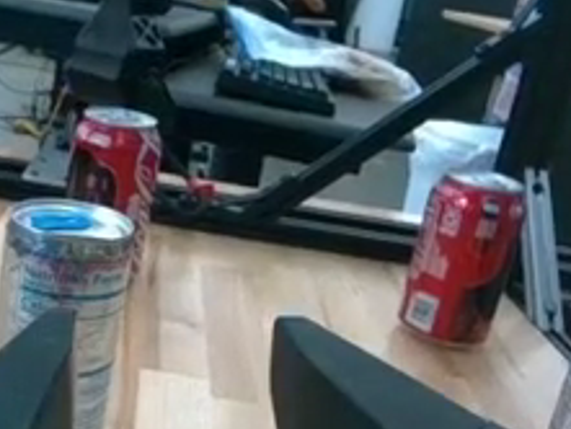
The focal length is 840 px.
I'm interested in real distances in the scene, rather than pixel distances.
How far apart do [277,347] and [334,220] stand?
725 mm

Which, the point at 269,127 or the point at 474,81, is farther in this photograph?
the point at 269,127

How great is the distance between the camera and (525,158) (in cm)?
80.5

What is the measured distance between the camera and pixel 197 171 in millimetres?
965

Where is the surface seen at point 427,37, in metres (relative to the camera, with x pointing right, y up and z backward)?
(0.678, 0.889, -4.429)

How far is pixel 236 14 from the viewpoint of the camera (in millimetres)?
1222

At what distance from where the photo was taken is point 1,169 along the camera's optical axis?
30.52 inches

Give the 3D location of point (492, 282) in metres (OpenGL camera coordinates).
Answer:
(0.141, -0.048, -0.640)

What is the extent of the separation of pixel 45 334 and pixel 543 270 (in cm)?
68.9

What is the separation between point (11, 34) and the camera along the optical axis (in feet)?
3.461

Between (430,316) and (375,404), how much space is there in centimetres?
57.4

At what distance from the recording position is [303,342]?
0.098 meters

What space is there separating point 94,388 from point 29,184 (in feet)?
1.474

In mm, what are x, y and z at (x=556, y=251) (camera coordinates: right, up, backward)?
(219, -31, -762)

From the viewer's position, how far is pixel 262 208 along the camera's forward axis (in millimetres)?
790

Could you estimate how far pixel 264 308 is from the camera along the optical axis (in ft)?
2.090

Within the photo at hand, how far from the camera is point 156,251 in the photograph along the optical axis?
0.700 meters

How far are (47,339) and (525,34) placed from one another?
732mm

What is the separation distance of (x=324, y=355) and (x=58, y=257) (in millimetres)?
230
